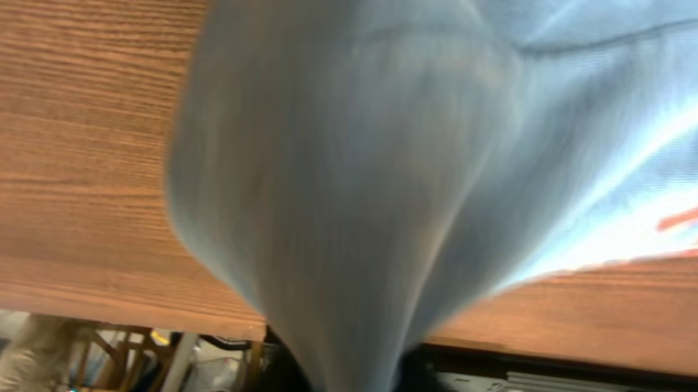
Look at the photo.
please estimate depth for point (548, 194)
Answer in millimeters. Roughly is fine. around 168 mm
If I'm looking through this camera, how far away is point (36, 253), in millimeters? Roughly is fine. around 306 mm
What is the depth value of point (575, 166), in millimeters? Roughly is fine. around 159 mm
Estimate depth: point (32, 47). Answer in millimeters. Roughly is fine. around 158 mm
